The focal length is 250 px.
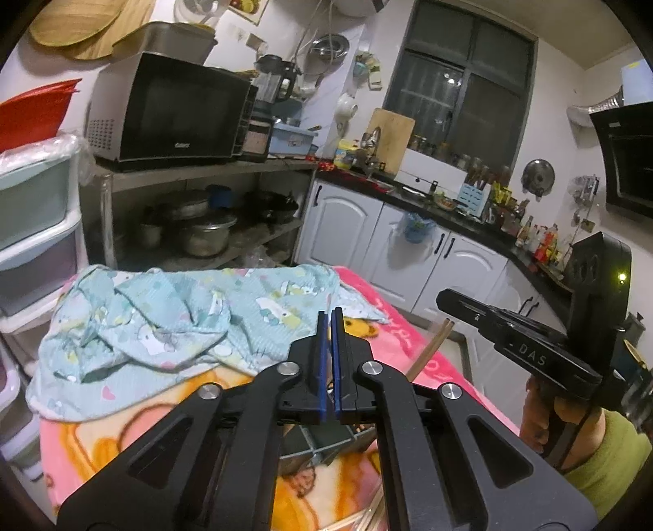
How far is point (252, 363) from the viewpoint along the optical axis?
36.7 cm

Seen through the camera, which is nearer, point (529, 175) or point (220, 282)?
point (220, 282)

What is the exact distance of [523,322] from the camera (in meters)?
0.159

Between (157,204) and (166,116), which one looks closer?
(166,116)

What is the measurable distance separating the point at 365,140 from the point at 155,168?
4.219 ft

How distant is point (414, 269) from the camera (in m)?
1.414

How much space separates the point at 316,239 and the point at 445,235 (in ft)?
2.546

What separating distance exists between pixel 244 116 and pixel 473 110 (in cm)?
178.3

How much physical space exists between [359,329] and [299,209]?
1103 mm

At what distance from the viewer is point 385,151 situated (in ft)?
5.589

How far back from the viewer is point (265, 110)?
2.684ft

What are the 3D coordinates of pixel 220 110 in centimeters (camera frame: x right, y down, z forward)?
(-29.8, -42.3, 57.5)

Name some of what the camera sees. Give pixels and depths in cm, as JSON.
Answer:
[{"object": "pink cartoon blanket", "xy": [392, 339], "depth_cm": 53.1}, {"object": "grey metal shelf", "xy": [204, 173], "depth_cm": 62.9}, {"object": "black microwave", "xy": [171, 110], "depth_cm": 43.8}]

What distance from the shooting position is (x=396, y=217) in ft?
4.409

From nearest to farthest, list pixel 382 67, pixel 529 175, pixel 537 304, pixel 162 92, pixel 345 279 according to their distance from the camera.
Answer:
pixel 162 92 < pixel 345 279 < pixel 537 304 < pixel 529 175 < pixel 382 67

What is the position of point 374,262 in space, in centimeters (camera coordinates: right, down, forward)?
(28.5, 1.6, 148.9)

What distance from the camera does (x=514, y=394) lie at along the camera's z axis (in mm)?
709

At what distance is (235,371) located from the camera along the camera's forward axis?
0.356m
